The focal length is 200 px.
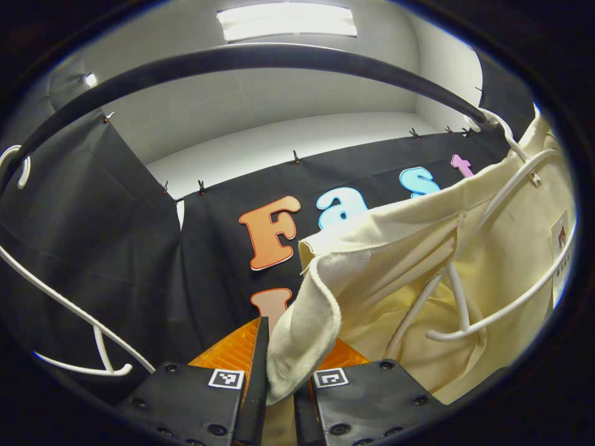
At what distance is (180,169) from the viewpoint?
5.026ft

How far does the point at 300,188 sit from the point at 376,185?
0.344m

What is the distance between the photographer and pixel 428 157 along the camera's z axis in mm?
754

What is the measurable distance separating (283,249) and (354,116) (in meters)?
1.774

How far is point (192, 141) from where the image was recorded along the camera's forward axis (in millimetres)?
1627

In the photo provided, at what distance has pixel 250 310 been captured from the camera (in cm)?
69.2

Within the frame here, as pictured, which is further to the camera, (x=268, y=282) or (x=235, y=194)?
(x=235, y=194)

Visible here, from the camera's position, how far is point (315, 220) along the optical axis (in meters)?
0.808

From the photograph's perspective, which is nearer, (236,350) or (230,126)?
(236,350)

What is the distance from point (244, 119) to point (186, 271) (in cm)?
161.2

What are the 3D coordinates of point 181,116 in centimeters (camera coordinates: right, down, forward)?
(-100.0, -109.2, 130.5)

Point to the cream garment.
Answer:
(427, 260)

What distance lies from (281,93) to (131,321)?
2042mm

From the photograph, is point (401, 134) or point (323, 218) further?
point (401, 134)

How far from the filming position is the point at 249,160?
4.903 ft

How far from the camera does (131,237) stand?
0.547 metres

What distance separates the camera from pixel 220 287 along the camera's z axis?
0.757m

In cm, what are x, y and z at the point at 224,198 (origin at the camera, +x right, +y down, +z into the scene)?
(-37.0, -14.4, 95.7)
